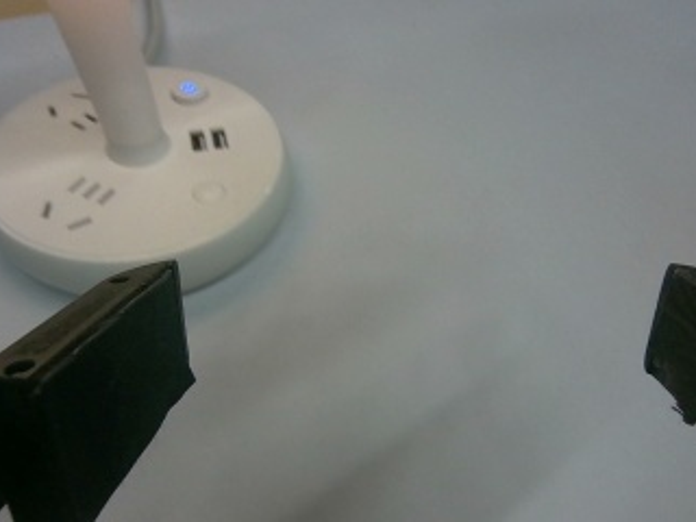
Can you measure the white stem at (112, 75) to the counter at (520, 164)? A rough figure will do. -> 202 mm
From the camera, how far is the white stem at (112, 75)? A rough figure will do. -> 159 mm
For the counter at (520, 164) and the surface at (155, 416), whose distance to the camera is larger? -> the counter at (520, 164)
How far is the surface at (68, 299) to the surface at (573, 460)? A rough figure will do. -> 201 mm
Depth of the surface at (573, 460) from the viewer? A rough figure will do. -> 169 mm
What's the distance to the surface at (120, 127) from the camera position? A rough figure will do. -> 176 mm
